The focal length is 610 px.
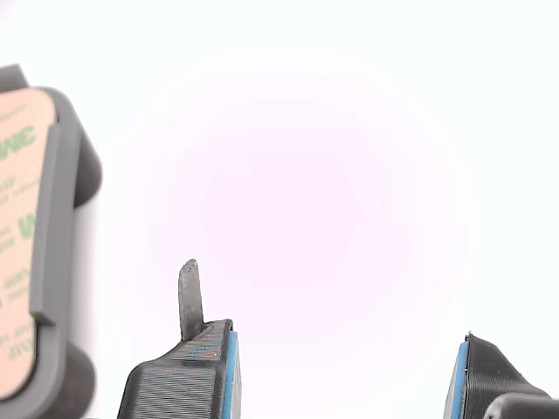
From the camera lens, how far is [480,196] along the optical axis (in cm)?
27.7

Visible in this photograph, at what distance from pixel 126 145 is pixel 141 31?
7.9 cm

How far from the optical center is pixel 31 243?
0.771ft

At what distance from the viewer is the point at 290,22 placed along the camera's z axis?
323 millimetres

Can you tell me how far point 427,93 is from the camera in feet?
0.992

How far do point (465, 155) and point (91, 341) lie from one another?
7.82 inches

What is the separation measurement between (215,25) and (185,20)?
0.061 ft

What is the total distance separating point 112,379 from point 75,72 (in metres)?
0.173

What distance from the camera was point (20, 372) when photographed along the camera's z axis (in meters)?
0.206

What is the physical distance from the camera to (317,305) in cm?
25.5

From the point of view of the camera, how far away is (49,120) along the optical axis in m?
0.269

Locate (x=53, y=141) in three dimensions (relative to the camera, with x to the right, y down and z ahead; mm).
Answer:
(-109, -38, 257)

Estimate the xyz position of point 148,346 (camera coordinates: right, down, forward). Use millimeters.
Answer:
(-60, 53, 249)

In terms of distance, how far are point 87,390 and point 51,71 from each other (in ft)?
0.603

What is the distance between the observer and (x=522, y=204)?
27.5cm

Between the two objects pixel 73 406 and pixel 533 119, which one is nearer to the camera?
pixel 73 406

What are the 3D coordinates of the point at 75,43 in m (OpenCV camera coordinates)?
(-0.127, -0.107, 0.321)

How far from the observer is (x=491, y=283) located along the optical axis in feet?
0.848

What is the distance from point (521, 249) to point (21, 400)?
9.05 inches
